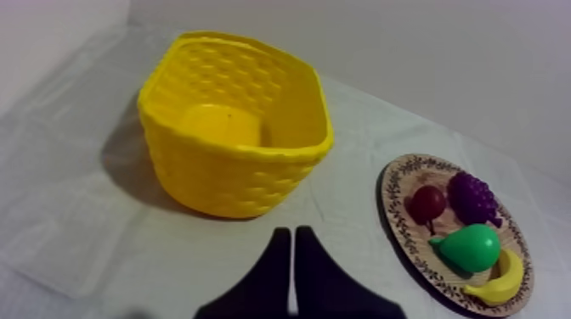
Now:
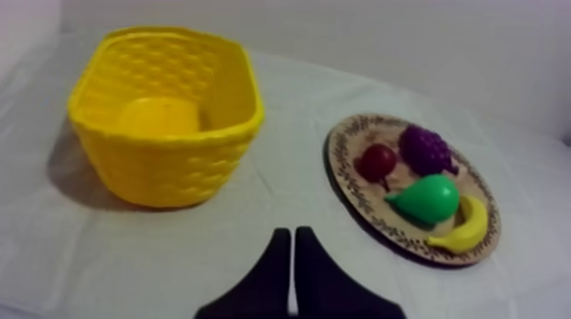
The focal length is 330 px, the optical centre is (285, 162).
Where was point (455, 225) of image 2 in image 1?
[492, 277]
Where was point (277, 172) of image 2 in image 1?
[331, 199]
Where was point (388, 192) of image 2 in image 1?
[433, 235]
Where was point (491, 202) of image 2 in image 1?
[527, 259]
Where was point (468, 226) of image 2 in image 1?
[503, 279]
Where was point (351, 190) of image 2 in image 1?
[399, 228]
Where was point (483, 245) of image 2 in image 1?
[515, 301]
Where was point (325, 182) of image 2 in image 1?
[376, 217]
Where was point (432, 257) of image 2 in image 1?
[465, 305]
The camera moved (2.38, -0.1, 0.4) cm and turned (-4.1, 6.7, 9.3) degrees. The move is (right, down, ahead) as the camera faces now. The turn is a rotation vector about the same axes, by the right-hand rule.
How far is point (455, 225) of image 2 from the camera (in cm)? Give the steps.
Same point in image 1: (492, 277)
Lens distortion: too large to triangulate
Depth ≈ 41.4 cm
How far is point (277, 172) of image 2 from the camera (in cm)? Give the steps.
Same point in image 1: (331, 199)
Lens distortion: small
Corrected for the turn = (331, 199) rotated by (4.1, -6.7, -9.3) degrees = (296, 170)
Disparity in x = 296 - 277 = 19 px
Pixels from centre = 296 - 285 = 11 px
Depth = (focal length × move right - pixels from centre × move ahead) / disparity = (330 × 2.38 - 11 × 0.4) / 19 = (785.4 - 4.4) / 19 = 781 / 19 = 41.1 cm
